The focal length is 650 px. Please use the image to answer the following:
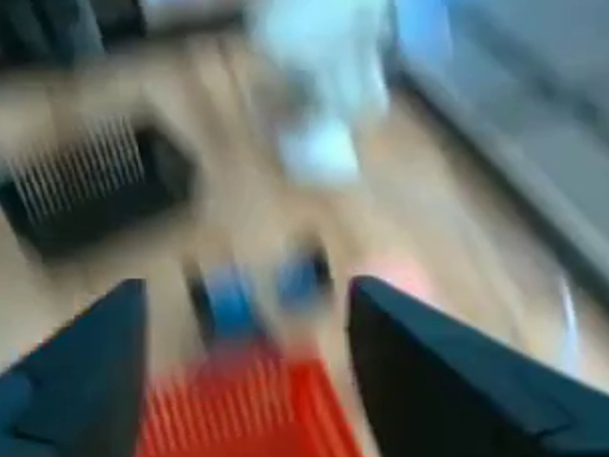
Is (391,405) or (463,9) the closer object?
(391,405)

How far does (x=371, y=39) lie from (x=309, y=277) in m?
0.23

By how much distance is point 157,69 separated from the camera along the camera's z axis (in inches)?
28.27

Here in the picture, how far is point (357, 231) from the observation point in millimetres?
555

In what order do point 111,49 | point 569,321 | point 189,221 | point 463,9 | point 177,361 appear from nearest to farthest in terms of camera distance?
point 177,361
point 569,321
point 189,221
point 111,49
point 463,9

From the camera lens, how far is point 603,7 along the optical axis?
2572mm

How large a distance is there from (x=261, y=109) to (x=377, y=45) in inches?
5.43

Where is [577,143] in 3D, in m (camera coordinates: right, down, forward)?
(0.772, -0.248, 2.010)

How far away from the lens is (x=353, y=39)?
58.3 centimetres

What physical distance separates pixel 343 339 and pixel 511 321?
0.401 ft

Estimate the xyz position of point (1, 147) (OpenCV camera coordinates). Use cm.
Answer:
(-30.5, -8.1, 61.5)

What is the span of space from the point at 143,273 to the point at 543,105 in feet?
6.16

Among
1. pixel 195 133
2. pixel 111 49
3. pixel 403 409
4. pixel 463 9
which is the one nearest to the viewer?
pixel 403 409

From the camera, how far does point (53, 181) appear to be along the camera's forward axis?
0.54 meters

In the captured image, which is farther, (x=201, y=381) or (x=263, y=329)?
(x=263, y=329)

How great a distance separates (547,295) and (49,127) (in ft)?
1.58

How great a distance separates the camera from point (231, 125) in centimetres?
65.0

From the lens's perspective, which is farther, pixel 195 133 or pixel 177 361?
pixel 195 133

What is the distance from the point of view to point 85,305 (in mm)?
488

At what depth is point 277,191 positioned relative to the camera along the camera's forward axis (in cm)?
58.6

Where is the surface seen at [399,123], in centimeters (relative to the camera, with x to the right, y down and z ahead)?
(9.0, -10.4, 66.0)

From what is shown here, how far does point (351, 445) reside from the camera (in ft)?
1.21

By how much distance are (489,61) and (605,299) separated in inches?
76.13
